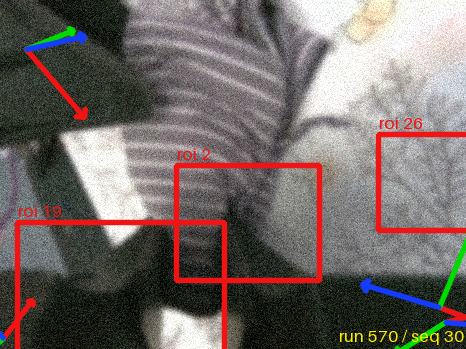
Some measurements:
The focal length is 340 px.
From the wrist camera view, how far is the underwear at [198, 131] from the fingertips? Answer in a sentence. Distance from the claw tips to the underwear at [198, 131] is estimated at 1.8 inches.
